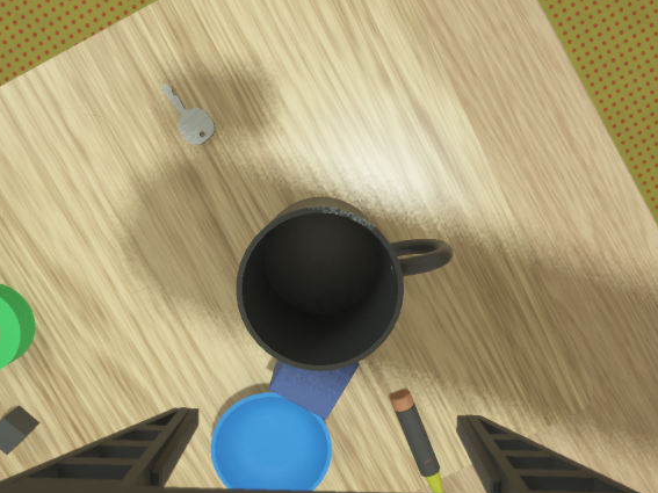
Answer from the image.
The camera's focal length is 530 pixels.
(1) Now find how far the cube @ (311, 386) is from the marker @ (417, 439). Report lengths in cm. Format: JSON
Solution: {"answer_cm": 9.5}
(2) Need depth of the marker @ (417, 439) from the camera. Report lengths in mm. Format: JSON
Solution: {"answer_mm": 383}
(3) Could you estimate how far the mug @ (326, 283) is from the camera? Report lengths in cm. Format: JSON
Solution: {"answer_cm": 37.8}
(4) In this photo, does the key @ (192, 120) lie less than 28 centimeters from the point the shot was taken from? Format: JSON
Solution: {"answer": false}
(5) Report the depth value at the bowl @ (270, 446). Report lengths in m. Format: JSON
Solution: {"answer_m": 0.395}
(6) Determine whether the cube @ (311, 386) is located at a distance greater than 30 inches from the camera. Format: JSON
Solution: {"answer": false}
